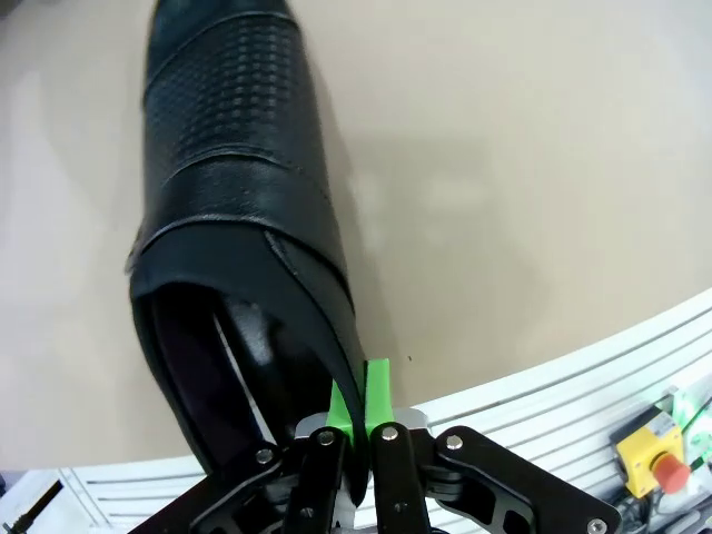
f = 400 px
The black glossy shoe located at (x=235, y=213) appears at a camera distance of 10.4cm.
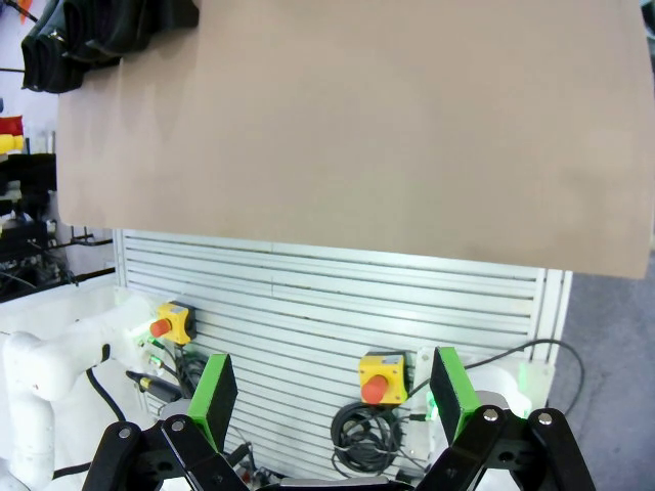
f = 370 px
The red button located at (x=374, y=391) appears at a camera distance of 55.2cm.
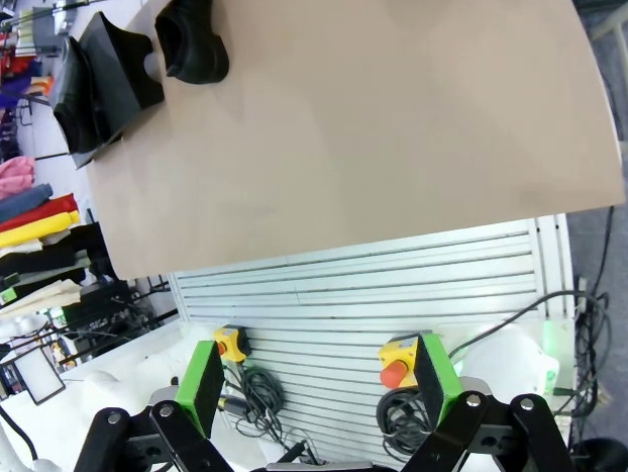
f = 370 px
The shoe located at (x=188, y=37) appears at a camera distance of 45.9cm.
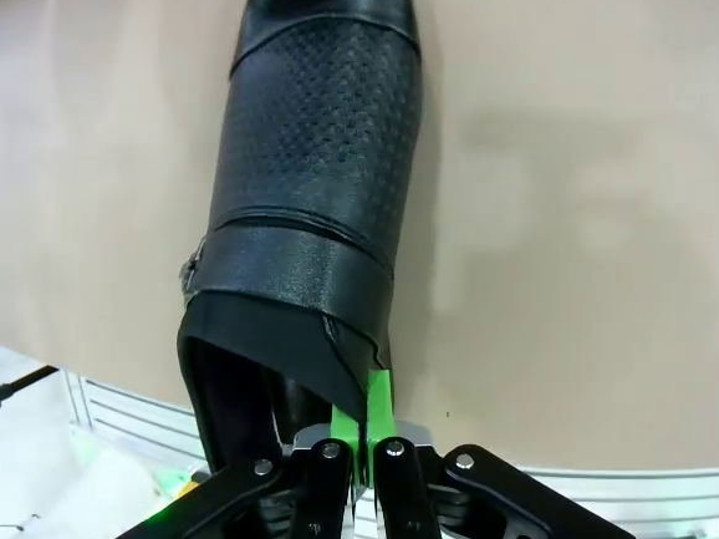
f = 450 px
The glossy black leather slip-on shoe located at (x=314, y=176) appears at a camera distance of 12.7cm.
